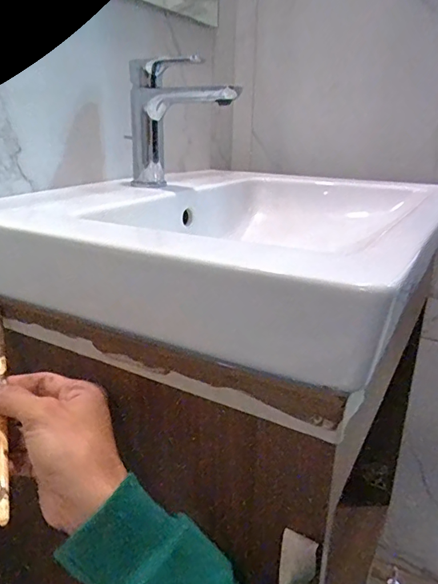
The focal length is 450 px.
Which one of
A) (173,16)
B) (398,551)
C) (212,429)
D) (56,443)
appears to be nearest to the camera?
(56,443)

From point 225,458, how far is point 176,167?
612mm

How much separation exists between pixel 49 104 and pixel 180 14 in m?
0.316

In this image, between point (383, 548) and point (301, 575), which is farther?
point (383, 548)

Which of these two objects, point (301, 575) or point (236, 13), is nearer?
point (301, 575)

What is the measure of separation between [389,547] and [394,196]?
819 millimetres

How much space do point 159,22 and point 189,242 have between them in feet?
1.175

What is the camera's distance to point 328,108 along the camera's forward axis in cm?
85.2

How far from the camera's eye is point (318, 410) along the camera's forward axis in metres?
0.279

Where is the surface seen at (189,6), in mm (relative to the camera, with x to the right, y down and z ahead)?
(-49, -474, 742)

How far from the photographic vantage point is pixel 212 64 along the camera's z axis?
0.832 meters

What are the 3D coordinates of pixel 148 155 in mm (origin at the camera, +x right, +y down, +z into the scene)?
(-97, -186, 614)

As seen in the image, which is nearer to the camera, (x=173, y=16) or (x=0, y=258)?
(x=0, y=258)

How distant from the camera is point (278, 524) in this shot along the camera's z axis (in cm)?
32.2

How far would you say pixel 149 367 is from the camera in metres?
0.343

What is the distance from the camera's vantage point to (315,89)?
0.841m

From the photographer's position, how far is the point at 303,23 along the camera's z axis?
2.790 feet

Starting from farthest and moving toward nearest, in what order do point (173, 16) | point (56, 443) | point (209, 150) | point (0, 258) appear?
point (209, 150) > point (173, 16) > point (0, 258) > point (56, 443)

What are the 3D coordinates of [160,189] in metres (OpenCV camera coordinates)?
(-0.081, -0.141, 0.617)

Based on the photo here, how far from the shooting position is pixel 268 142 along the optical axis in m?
0.943

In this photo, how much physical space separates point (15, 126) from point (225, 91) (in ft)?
0.812

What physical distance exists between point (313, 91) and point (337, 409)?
737 mm

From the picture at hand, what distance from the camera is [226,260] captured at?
68.9cm
